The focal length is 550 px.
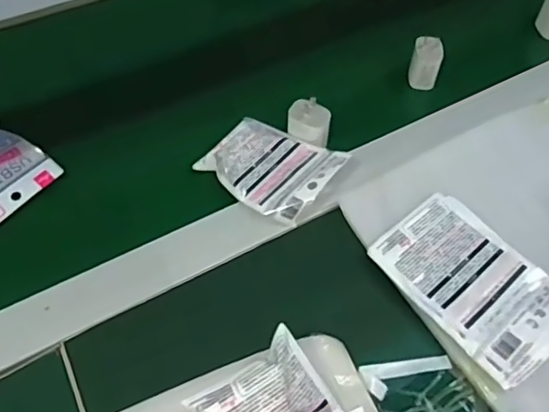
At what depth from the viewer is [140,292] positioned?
1.601 ft

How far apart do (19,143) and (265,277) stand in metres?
0.291

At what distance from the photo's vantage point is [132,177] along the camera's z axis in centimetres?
62.2

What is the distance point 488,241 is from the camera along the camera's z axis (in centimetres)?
49.7

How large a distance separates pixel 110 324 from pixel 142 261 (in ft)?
0.199

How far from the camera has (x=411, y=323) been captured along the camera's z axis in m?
0.468

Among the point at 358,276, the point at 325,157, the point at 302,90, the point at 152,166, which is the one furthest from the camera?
the point at 302,90

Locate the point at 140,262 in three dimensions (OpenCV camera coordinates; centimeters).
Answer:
(-12.0, 4.9, 50.2)

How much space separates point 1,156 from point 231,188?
0.238 m

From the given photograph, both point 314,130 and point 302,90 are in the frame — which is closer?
point 314,130

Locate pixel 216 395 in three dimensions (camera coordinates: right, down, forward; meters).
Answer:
(-0.040, 0.126, 0.391)

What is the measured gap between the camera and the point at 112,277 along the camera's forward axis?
0.492 m

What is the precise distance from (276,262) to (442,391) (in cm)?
16.6

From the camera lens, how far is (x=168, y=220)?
62.9 cm

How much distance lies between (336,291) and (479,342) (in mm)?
118

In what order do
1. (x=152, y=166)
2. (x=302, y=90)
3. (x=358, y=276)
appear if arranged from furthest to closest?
1. (x=302, y=90)
2. (x=152, y=166)
3. (x=358, y=276)

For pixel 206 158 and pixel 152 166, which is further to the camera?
pixel 152 166

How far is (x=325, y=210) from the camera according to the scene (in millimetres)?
520

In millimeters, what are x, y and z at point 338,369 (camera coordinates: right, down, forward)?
(48, 122, 439)

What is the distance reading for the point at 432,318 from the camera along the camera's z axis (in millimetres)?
457

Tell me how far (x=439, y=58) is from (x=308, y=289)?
0.308 metres

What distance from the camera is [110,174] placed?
0.618 m
